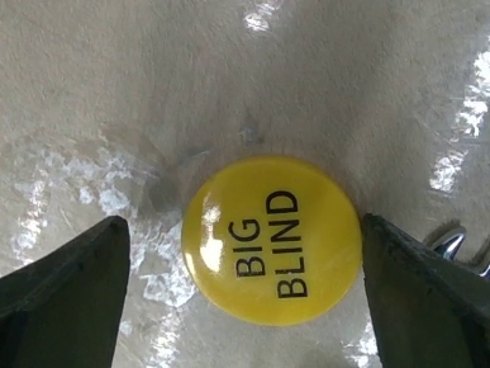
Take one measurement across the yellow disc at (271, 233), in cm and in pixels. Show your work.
Actual size ≈ 4.7 cm
Edge pixels: (271, 156), (271, 324)
Apparent size = 324 − 156 = 168 px
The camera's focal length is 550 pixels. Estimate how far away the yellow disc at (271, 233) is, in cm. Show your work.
Distance from the camera = focal length × actual size ÷ apparent size = 550 × 4.7 ÷ 168 = 15.4 cm
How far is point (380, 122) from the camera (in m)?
0.14
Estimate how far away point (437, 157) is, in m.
0.14
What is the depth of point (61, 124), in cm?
15.3
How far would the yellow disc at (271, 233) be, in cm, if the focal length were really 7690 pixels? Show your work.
Distance from the camera = focal length × actual size ÷ apparent size = 7690 × 4.7 ÷ 168 = 215.1 cm
